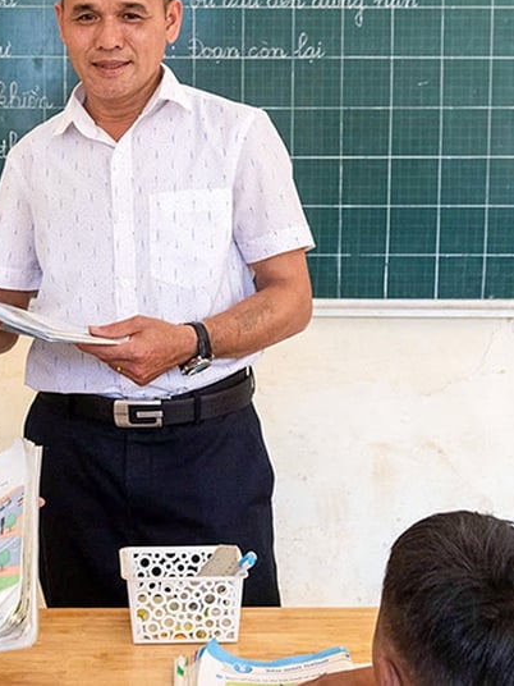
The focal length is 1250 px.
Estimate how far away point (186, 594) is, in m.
1.521
